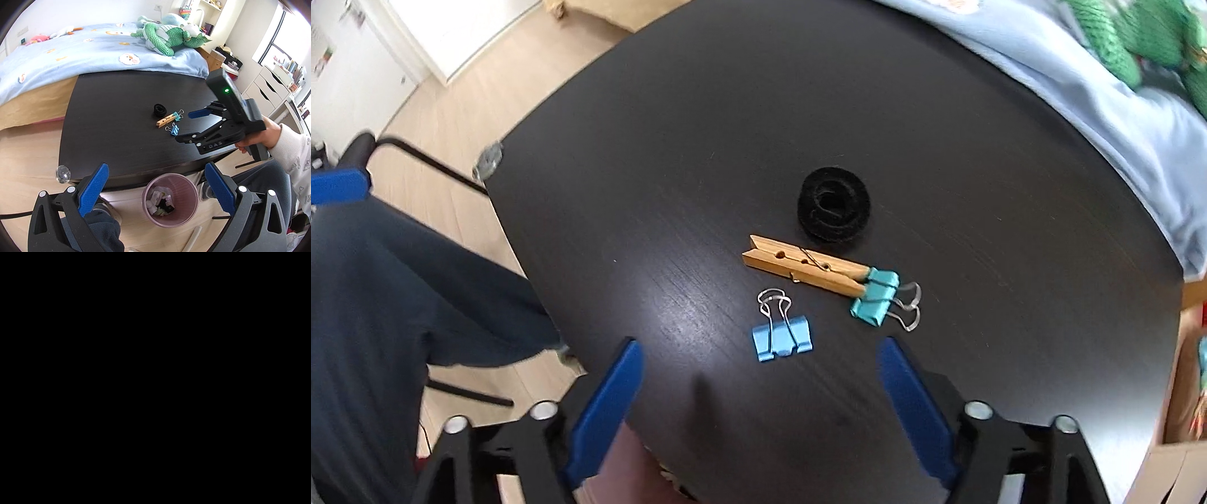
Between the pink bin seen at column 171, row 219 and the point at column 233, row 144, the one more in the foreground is the point at column 233, row 144.
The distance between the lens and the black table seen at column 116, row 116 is 290 millimetres.
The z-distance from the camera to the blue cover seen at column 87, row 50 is 418 millimetres.
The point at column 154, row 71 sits 463 millimetres from the camera.
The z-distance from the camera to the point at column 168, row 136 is 294 millimetres.
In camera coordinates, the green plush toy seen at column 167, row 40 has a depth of 456 millimetres.
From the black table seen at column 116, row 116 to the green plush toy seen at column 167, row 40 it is 459 millimetres.
